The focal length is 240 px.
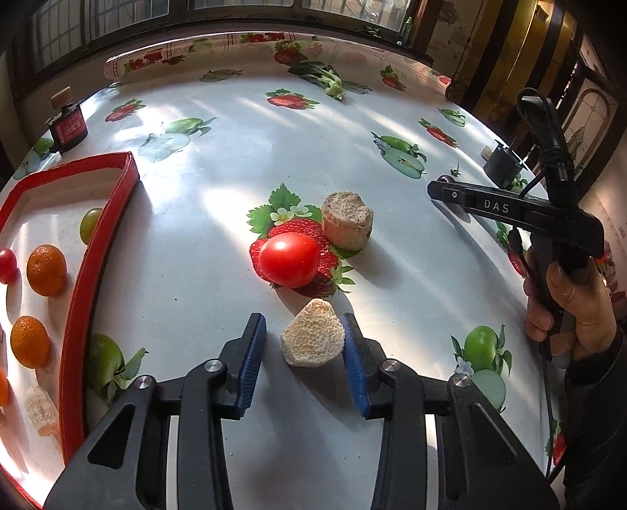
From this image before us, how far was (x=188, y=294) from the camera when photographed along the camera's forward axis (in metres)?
0.131

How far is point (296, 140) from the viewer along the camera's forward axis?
0.233m

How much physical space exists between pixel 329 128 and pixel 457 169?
190 mm

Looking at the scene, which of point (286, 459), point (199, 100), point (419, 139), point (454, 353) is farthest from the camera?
point (419, 139)

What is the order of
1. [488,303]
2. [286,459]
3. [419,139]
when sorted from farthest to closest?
1. [419,139]
2. [488,303]
3. [286,459]

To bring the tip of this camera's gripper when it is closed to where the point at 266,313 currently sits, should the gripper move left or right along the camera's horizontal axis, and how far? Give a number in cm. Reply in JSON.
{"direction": "left", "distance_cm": 1.9}

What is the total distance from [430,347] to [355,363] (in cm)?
8.6

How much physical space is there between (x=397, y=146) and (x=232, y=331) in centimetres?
28.3

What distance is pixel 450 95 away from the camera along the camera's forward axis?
1.010 metres

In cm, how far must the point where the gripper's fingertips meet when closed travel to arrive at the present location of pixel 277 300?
1.9

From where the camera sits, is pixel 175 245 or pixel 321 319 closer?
pixel 321 319

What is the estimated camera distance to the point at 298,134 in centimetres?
24.1

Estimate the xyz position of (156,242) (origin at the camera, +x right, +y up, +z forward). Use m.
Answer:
(-0.100, 0.011, 0.146)

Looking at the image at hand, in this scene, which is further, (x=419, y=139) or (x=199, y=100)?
(x=419, y=139)

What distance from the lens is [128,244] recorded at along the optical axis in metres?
0.141

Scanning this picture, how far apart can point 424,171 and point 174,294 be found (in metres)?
0.281

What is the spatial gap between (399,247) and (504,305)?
0.419 feet

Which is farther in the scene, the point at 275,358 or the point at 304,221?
the point at 304,221

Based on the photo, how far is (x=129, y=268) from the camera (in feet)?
0.433

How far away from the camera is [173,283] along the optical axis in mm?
133

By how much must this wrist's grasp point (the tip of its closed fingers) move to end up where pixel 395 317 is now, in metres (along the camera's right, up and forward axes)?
(0.061, -0.004, 0.013)

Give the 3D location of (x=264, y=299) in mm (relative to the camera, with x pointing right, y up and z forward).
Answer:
(-22, -24, 138)

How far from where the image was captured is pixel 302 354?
9.7cm

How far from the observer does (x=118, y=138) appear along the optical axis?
0.211m

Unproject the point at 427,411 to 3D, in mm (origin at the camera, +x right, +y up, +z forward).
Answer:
(43, -52, 61)

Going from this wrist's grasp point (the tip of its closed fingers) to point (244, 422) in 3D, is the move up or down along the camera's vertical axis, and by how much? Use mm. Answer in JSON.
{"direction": "down", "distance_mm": 49}

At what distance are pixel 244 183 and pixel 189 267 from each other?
84 millimetres
